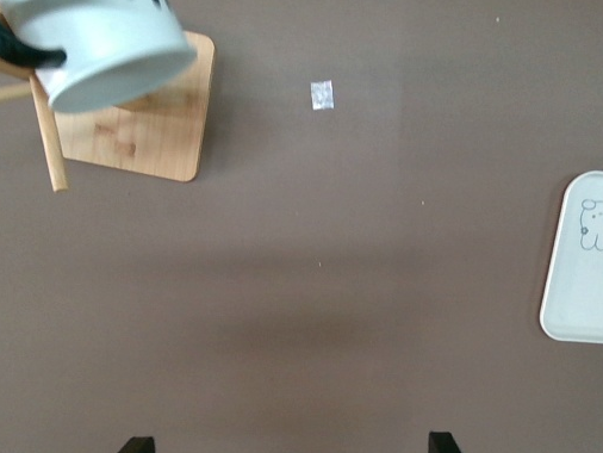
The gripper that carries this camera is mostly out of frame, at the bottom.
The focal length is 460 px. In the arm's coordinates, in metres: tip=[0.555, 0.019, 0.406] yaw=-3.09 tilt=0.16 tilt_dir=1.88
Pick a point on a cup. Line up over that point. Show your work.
Cup: at (118, 31)
Where the gripper would land: (301, 240)
Offset right in the picture ≈ -0.090 m
Offset up in the picture ≈ 0.166 m
Picture right, in the arm's axes = (cos(yaw), sin(yaw)) = (cos(-3.09), sin(-3.09)) = (-0.999, -0.052)
Picture up, in the arm's axes = (-sin(yaw), cos(yaw)) = (0.052, -0.999)
Move = offset right × picture right + offset up × picture up = -0.090 × (-0.999, -0.052) + 0.166 × (0.052, -0.999) = (0.099, -0.161) m
Goal = tip + move = (0.555, 0.019) + (0.099, -0.161) = (0.654, -0.142) m
Distance to move = √(0.099² + (-0.161)²) = 0.189 m
Lined up before moving (within 0.02 m)? 0.189 ≥ 0.02, so no
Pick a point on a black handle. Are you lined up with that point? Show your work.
Black handle: at (25, 59)
Where the gripper would land: (301, 240)
Offset right in the picture ≈ -0.132 m
Offset up in the picture ≈ 0.151 m
Picture right, in the arm's axes = (cos(yaw), sin(yaw)) = (cos(-3.09), sin(-3.09)) = (-0.999, -0.052)
Picture up, in the arm's axes = (-sin(yaw), cos(yaw)) = (0.052, -0.999)
Move = offset right × picture right + offset up × picture up = -0.132 × (-0.999, -0.052) + 0.151 × (0.052, -0.999) = (0.140, -0.144) m
Goal = tip + move = (0.555, 0.019) + (0.140, -0.144) = (0.695, -0.125) m
Distance to move = √(0.140² + (-0.144)²) = 0.201 m
Lined up (within 0.02 m)? 0.201 ≥ 0.02, so no
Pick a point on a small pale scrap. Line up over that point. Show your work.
Small pale scrap: at (322, 91)
Where the gripper would land: (301, 240)
Offset right in the picture ≈ 0.029 m
Offset up in the picture ≈ 0.171 m
Picture right, in the arm's axes = (cos(yaw), sin(yaw)) = (cos(-3.09), sin(-3.09)) = (-0.999, -0.052)
Picture up, in the arm's axes = (-sin(yaw), cos(yaw)) = (0.052, -0.999)
Move = offset right × picture right + offset up × picture up = 0.029 × (-0.999, -0.052) + 0.171 × (0.052, -0.999) = (-0.020, -0.172) m
Goal = tip + move = (0.555, 0.019) + (-0.020, -0.172) = (0.535, -0.153) m
Distance to move = √((-0.020)² + (-0.172)²) = 0.173 m
Lined up before moving (within 0.02 m)? 0.173 ≥ 0.02, so no
